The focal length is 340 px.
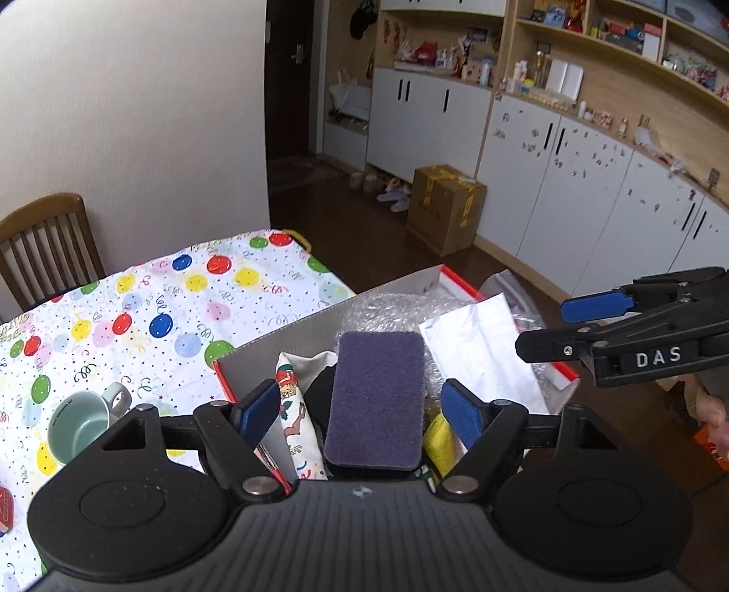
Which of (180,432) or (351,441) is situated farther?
(351,441)

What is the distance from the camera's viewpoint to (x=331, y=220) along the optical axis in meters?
2.112

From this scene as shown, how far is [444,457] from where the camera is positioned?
0.261 m

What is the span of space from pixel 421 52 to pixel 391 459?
258.0cm

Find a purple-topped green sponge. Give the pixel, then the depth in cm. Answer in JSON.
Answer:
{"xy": [375, 400], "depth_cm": 23.9}

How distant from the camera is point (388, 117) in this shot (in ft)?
6.932

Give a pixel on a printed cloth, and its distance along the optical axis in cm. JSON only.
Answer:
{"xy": [292, 410], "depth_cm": 25.1}

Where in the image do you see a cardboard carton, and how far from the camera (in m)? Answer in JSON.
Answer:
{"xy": [446, 206], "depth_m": 1.707}

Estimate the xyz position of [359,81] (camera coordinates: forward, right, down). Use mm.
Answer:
(2372, -9, -1812)

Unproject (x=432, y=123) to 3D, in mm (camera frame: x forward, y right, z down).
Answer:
(1860, 439, -1103)

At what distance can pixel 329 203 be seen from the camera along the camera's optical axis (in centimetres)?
228.0

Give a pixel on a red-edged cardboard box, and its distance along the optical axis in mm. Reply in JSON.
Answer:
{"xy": [292, 337], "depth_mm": 311}

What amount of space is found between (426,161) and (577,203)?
100.9 cm

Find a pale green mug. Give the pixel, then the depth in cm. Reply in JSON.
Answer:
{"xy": [82, 424], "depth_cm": 25.6}

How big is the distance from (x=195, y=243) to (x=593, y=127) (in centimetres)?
182.2

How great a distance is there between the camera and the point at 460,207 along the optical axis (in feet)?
5.607

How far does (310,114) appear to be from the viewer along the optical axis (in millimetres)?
2695

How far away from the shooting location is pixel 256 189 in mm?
1267

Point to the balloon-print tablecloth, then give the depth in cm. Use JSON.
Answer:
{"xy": [137, 309], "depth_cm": 43.3}

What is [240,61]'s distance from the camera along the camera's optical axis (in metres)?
0.899

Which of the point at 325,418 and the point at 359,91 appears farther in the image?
the point at 359,91

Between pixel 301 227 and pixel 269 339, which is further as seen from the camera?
pixel 301 227

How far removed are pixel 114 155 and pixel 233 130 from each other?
1.445 ft
